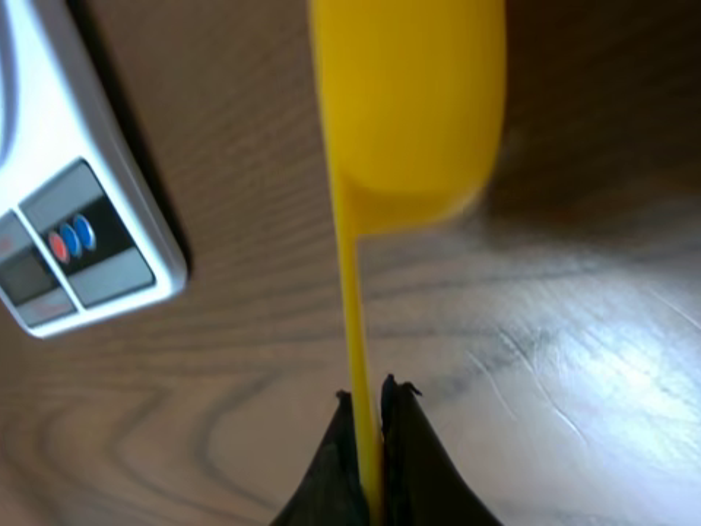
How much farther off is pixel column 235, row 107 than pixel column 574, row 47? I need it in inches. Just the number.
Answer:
2.3
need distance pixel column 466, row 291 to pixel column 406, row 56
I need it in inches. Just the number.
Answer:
2.6
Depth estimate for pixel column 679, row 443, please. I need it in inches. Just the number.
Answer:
4.6
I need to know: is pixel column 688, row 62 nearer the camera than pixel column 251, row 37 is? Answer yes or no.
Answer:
yes
